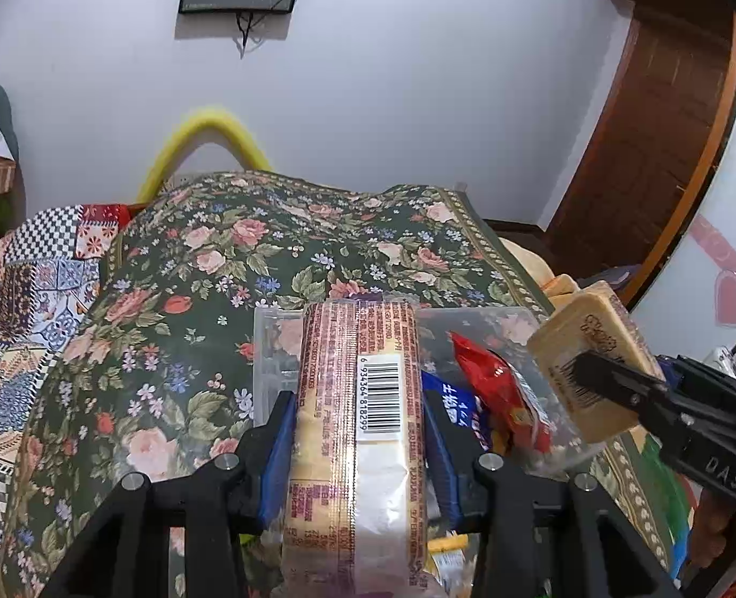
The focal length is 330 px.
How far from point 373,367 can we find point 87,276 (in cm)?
71.7

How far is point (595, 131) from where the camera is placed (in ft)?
4.956

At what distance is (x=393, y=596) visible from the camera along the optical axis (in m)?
0.063

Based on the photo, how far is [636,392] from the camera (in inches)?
4.09

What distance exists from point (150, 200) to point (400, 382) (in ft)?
4.608

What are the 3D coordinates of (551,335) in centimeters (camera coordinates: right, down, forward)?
(9.1, 1.7, 14.5)

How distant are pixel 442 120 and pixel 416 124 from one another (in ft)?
0.459

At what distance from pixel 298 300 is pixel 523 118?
5.802 ft

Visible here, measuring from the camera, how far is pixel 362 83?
3.664ft

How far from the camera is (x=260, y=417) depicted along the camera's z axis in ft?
0.558

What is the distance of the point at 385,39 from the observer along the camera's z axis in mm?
999

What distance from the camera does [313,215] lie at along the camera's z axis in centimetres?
51.4

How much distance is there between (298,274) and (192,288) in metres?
0.114

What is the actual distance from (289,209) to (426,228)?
8.78 inches

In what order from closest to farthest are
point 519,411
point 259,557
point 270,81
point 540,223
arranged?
1. point 259,557
2. point 519,411
3. point 270,81
4. point 540,223

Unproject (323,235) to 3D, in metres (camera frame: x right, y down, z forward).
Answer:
(-0.060, -0.087, 0.440)

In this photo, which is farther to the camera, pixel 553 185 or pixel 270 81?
pixel 553 185

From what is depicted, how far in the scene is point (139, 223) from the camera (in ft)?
1.519

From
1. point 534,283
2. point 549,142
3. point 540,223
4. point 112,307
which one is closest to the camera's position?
point 112,307

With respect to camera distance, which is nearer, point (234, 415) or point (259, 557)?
point (259, 557)

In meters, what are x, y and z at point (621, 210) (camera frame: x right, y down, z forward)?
(1.505, -0.547, 1.478)

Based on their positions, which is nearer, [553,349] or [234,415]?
[553,349]

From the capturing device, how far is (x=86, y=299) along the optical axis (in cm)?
48.3
